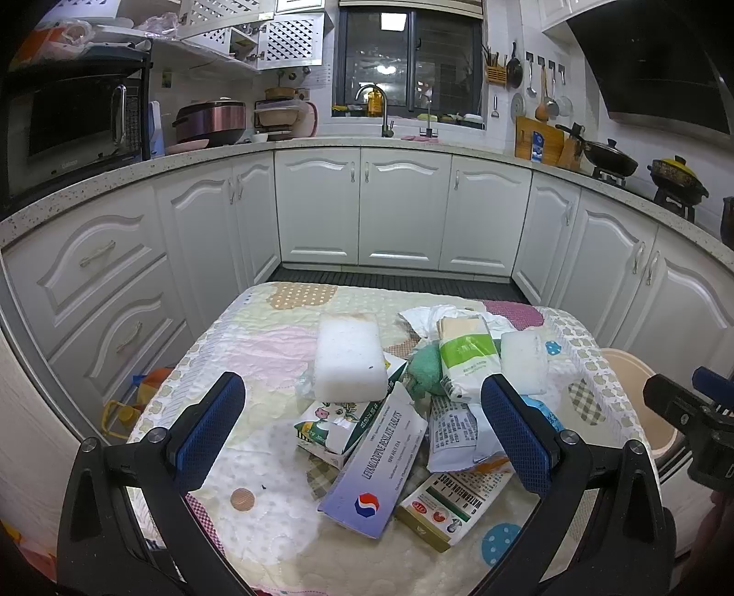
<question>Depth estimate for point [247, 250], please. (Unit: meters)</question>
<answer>1.162 m.</answer>
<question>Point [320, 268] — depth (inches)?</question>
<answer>65.2 in.</answer>
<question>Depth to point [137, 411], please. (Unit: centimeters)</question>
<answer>41.3 cm.</answer>
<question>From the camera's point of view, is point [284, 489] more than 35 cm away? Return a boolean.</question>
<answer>False</answer>
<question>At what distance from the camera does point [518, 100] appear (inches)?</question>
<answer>54.2 in.</answer>
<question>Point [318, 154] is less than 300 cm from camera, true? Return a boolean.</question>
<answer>True</answer>
